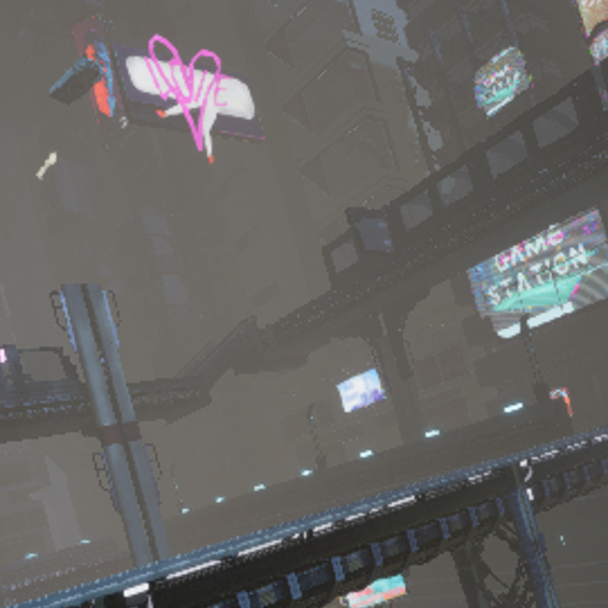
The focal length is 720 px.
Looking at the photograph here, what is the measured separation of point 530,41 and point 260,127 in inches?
1212

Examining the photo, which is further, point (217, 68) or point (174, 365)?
point (174, 365)

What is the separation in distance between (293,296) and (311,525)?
56.2 meters

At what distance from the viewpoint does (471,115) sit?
171 feet

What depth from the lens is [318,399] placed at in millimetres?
68530

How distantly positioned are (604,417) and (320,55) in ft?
133

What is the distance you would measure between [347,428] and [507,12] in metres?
35.0

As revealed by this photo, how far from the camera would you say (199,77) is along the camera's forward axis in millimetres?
70485

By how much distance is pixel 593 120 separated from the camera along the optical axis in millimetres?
33554

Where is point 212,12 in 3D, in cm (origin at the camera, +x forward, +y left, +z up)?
(7869, 857, 2711)

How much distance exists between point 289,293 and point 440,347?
1883 centimetres

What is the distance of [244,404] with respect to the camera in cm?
7959

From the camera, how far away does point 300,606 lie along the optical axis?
15080 millimetres

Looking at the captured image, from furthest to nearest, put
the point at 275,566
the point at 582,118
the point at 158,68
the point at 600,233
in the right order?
the point at 158,68, the point at 600,233, the point at 582,118, the point at 275,566

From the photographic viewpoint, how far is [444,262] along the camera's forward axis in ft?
135

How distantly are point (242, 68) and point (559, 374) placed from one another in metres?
45.0

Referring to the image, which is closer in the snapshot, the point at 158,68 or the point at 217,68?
the point at 158,68

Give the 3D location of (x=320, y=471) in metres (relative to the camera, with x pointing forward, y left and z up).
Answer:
(48.09, -1.20, -11.66)

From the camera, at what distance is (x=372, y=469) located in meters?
43.7

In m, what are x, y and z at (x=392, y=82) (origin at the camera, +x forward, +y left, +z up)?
(68.37, -8.01, 18.43)

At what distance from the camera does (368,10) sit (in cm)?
6909

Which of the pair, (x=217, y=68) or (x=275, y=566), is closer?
(x=275, y=566)

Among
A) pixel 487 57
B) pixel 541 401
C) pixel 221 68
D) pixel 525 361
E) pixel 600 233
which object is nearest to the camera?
pixel 541 401
